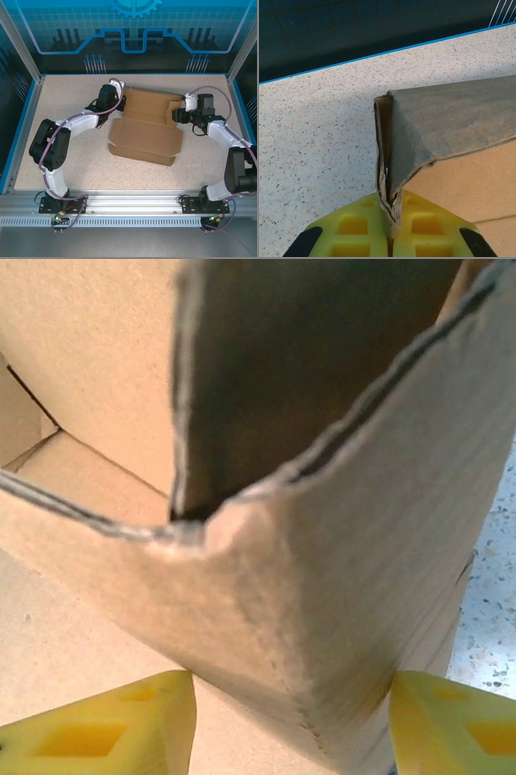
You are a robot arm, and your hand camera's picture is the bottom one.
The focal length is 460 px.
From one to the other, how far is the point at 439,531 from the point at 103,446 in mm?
240

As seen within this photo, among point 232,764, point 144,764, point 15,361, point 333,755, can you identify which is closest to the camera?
point 144,764

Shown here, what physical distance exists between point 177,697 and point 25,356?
21.9 centimetres

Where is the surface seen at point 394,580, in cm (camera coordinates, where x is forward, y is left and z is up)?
(6.7, -2.0, -0.9)

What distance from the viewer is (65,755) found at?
0.07 metres

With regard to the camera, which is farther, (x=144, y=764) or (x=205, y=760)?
(x=205, y=760)

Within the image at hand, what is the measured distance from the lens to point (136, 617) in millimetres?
78

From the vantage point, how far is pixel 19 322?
210 millimetres

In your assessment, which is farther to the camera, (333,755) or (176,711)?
(333,755)

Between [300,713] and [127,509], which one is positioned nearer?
[300,713]

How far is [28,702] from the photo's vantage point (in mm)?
251

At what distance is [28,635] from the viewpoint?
268 mm

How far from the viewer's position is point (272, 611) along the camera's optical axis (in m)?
0.05

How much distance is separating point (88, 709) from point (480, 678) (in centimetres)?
16.8

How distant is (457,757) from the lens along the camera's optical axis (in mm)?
58

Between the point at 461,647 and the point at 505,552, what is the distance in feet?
0.16

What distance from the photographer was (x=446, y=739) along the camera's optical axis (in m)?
0.06

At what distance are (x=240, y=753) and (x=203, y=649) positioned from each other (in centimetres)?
15.4

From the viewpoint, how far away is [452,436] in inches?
2.34

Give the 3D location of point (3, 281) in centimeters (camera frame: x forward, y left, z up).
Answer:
(18.9, 10.1, 9.4)

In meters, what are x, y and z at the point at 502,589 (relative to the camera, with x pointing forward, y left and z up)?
(0.196, -0.108, -0.032)

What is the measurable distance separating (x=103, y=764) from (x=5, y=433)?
0.885 ft

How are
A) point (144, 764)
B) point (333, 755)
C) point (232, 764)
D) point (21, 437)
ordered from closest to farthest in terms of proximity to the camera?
point (144, 764) < point (333, 755) < point (232, 764) < point (21, 437)
